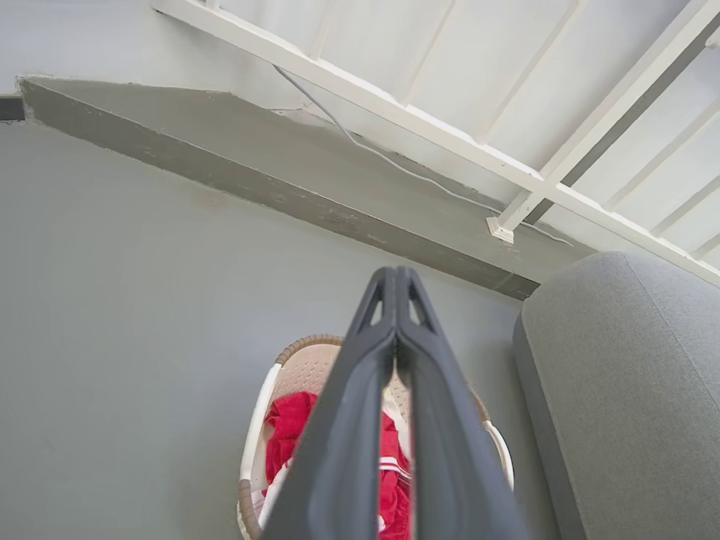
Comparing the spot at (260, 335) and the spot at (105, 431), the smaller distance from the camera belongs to the spot at (105, 431).
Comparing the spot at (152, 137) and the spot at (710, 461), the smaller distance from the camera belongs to the spot at (710, 461).
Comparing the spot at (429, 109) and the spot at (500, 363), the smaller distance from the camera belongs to the spot at (500, 363).
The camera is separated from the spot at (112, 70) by 66 centimetres.
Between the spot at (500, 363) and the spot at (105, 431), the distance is 65 centimetres.
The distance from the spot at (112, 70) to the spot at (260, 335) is 56 centimetres.
